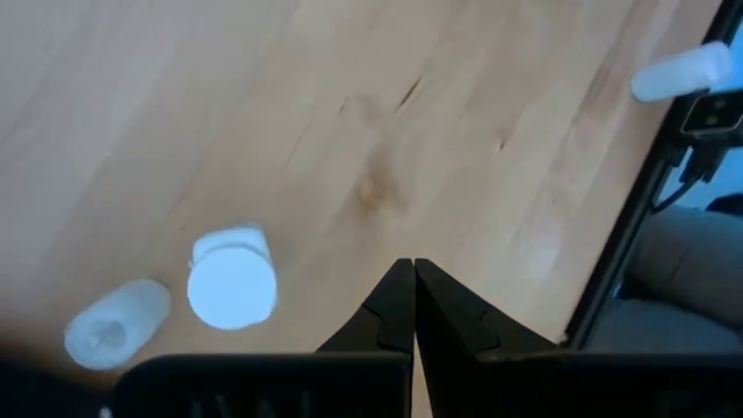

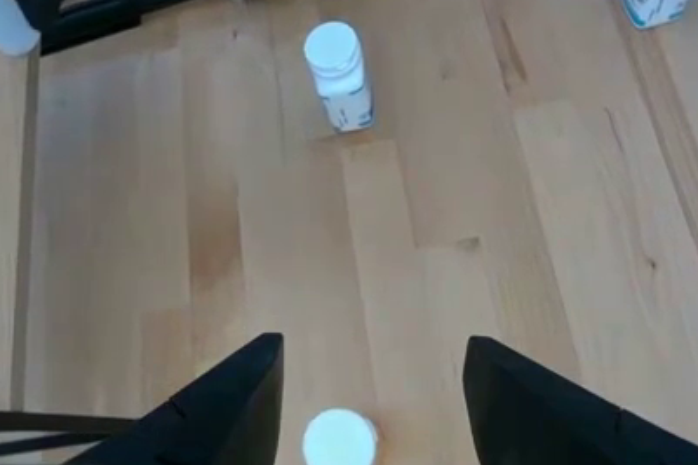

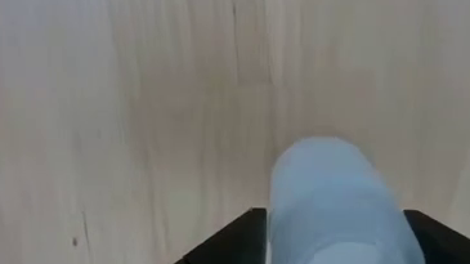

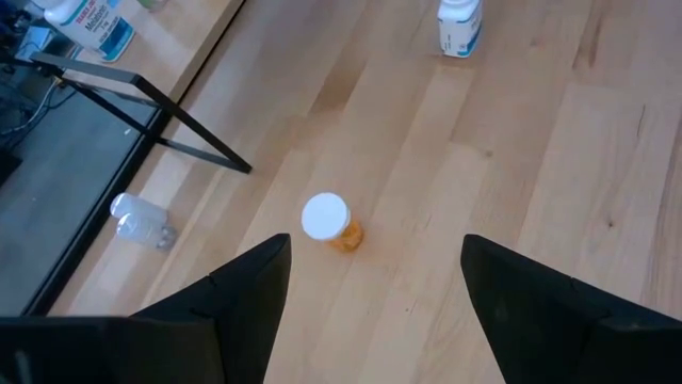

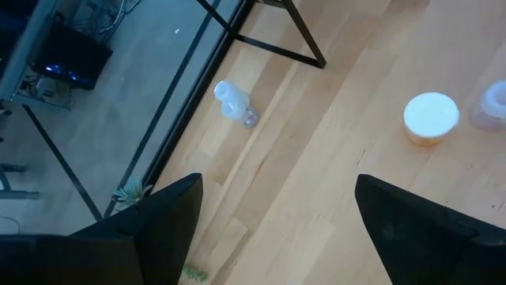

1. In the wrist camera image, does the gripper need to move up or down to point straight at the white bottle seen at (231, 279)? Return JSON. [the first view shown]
{"answer": "down"}
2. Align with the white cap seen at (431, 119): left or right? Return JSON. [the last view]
{"answer": "right"}
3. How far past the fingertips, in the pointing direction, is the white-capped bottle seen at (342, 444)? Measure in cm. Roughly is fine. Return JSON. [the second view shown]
{"answer_cm": 19}
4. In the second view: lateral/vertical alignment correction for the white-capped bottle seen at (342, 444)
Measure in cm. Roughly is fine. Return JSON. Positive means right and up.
{"right_cm": 0, "up_cm": -16}
